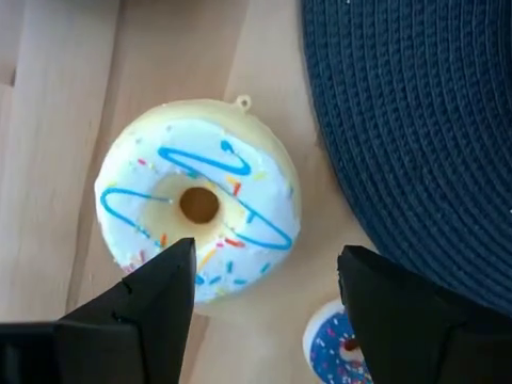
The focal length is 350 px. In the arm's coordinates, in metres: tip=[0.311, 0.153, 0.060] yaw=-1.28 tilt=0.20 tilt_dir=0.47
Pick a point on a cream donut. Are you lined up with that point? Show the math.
Cream donut: pixel (200, 208)
Where the gripper would land: (268, 237)
Offset right in the image ≈ -0.028 m
Offset up in the image ≈ 0.007 m
Image right, in the arm's axes = (cos(yaw), sin(yaw)) = (cos(-1.28), sin(-1.28)) = (0.287, -0.958)
Image up, in the arm's axes = (-sin(yaw), cos(yaw)) = (0.958, 0.287)
Move = offset right × image right + offset up × image up = -0.028 × (0.287, -0.958) + 0.007 × (0.958, 0.287) = (-0.001, 0.029) m
New position = tip + move = (0.311, 0.153) + (-0.001, 0.029) = (0.310, 0.182) m
Distance to move = √((-0.001)² + 0.029²) = 0.029 m
Lined up (within 0.02 m)? 0.029 ≥ 0.02, so no
